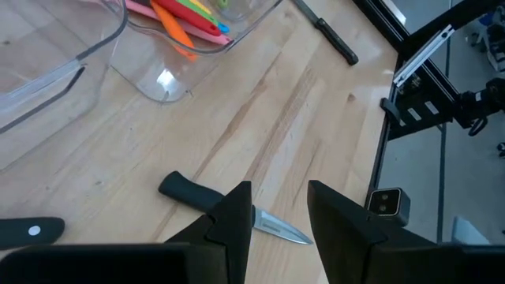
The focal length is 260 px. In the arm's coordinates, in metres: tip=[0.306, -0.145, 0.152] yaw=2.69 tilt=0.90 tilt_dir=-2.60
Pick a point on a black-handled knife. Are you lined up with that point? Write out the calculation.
Black-handled knife: at (179, 188)
Going straight down, the gripper lands at: (169, 217)
Error right in the image ≈ 0.003 m
Error up in the image ≈ 0.024 m
Image right, in the arm's axes = (cos(yaw), sin(yaw)) = (cos(2.69), sin(2.69)) = (-0.900, 0.436)
Image up, in the arm's axes = (-sin(yaw), cos(yaw)) = (-0.436, -0.900)
Move = error right · image right + error up · image up = 0.003 · (-0.900, 0.436) + 0.024 · (-0.436, -0.900) = (-0.013, -0.020) m
Goal = tip + move = (0.306, -0.145) + (-0.013, -0.020) = (0.293, -0.165) m
Distance to move = √((-0.013)² + (-0.020)²) = 0.024 m
Lined up (within 0.02 m)? 0.024 ≥ 0.02, so no
